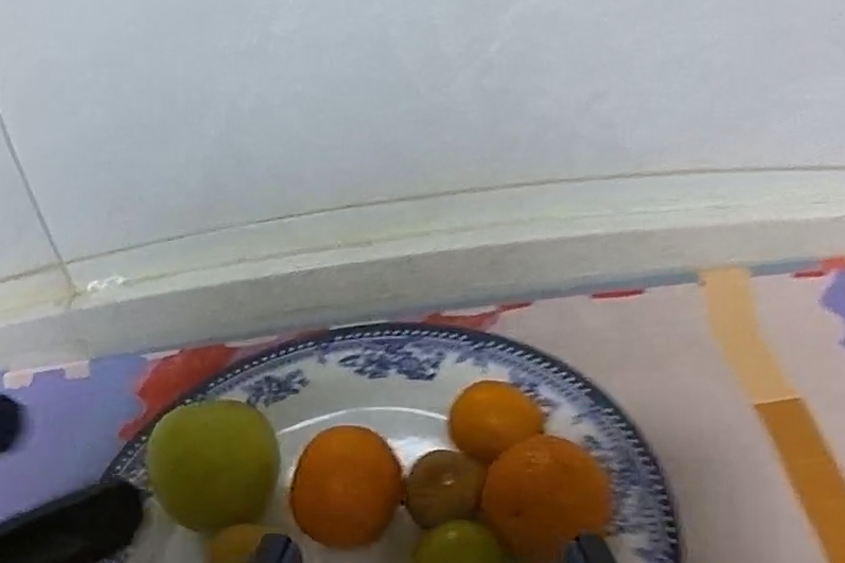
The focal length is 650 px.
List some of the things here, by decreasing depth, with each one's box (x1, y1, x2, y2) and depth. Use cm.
orange fruit: [448, 380, 545, 464]; 22.3 cm
yellow-green round fruit: [146, 401, 279, 532]; 20.8 cm
orange fruit: [289, 425, 404, 548]; 20.2 cm

